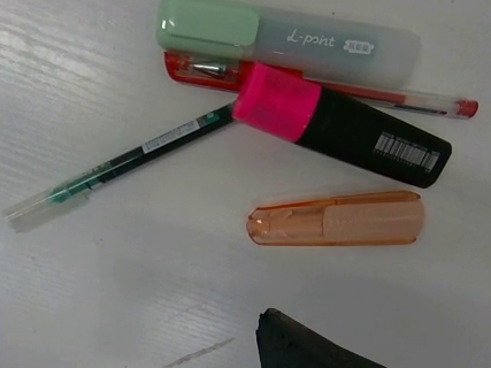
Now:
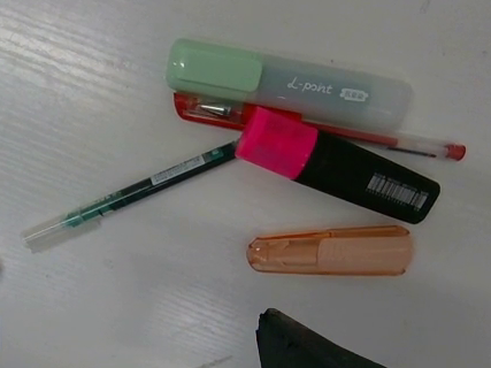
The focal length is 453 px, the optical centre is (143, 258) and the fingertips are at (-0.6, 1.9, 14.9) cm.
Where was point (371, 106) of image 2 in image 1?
[377, 59]
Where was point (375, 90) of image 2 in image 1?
[381, 41]
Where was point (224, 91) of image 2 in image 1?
[219, 47]
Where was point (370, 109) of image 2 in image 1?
[376, 63]
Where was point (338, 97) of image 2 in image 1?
[342, 50]
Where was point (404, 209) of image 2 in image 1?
[414, 171]
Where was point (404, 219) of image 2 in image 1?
[413, 183]
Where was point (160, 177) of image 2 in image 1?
[151, 144]
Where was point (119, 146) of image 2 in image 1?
[106, 113]
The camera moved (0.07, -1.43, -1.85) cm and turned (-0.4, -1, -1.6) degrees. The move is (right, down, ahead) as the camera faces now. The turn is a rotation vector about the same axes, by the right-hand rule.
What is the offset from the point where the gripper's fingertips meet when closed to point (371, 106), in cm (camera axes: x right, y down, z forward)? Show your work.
Same point in image 1: (377, 59)
Lens distortion: small
Corrected for the turn = (377, 59) rotated by (0.4, 1, 1.6) degrees = (393, 60)
Shift in y = 60 − 106 = -46 px
Pixels from centre = 60 − 258 = -198 px
Depth = (focal length × move down − pixels from centre × move ahead) / shift = (453 × (-1.43) − (-198) × (-1.85)) / (-46) = (-647.79 − 366.3) / (-46) = -1014.09 / (-46) = 22.0 cm
Right of the camera ≈ 11.2 cm
Down from the camera ≈ -7.5 cm
From the fingertips = (right, down, depth) − fingertips = (11.2, -7.5, 22.0) − (-0.6, 1.9, 14.9) = (11.8, -9.4, 7.1) cm
Between the fingers? no
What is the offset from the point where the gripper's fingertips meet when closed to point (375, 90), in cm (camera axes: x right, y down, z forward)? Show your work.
Same point in image 1: (381, 41)
Lens distortion: small
Corrected for the turn = (381, 41) rotated by (0.4, 1, 1.6) degrees = (398, 42)
Shift in y = 42 − 90 = -48 px
Pixels from centre = 42 − 258 = -216 px
Depth = (focal length × move down − pixels from centre × move ahead) / shift = (453 × (-1.43) − (-216) × (-1.85)) / (-48) = (-647.79 − 399.6) / (-48) = -1047.39 / (-48) = 21.8 cm
Right of the camera ≈ 11.3 cm
Down from the camera ≈ -8.3 cm
From the fingertips = (right, down, depth) − fingertips = (11.3, -8.3, 21.8) − (-0.6, 1.9, 14.9) = (11.9, -10.2, 6.9) cm
Between the fingers? no
